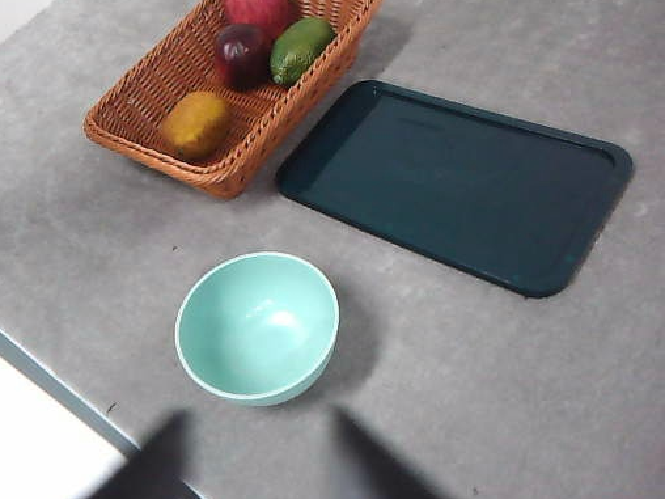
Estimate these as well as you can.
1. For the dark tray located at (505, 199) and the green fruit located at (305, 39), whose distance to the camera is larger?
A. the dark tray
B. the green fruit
B
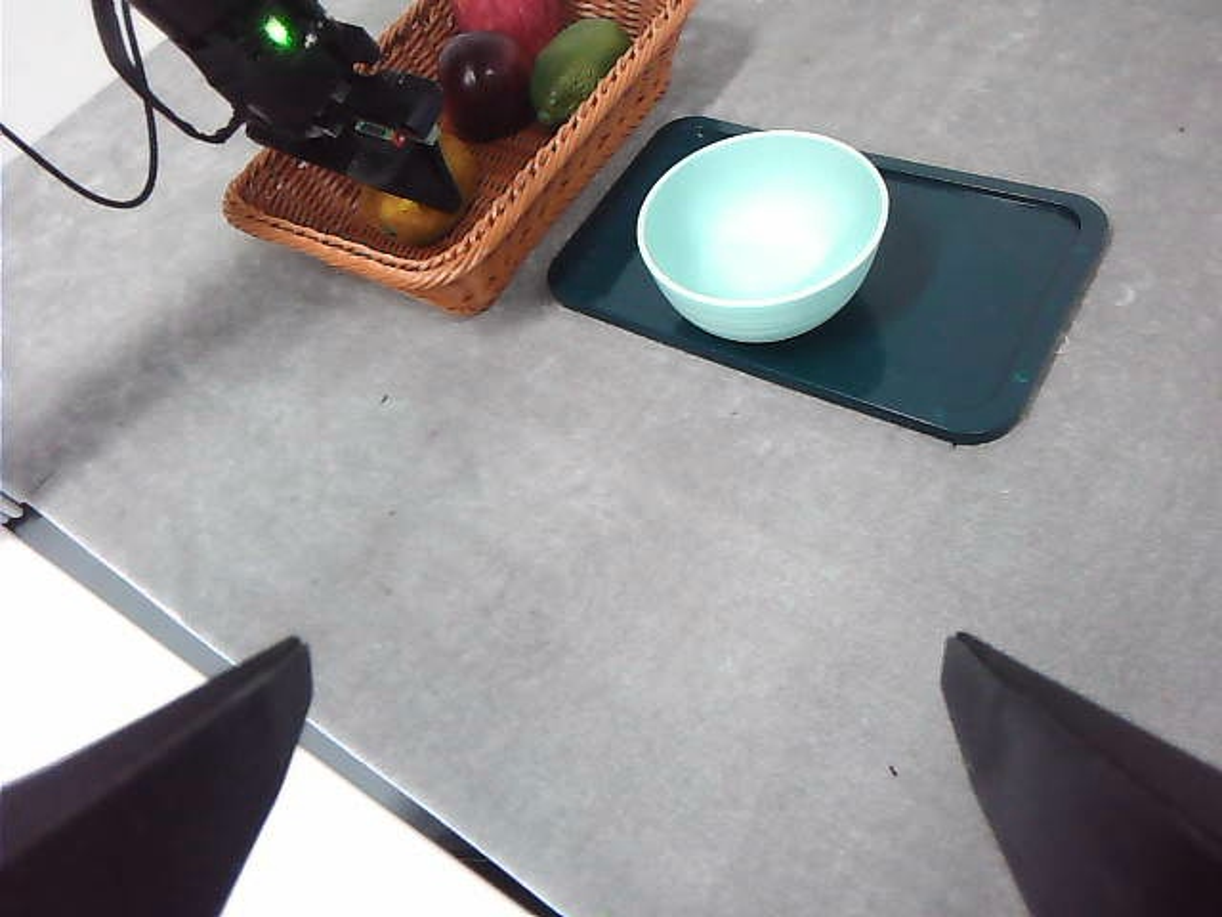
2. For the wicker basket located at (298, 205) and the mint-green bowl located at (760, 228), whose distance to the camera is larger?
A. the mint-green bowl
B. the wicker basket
B
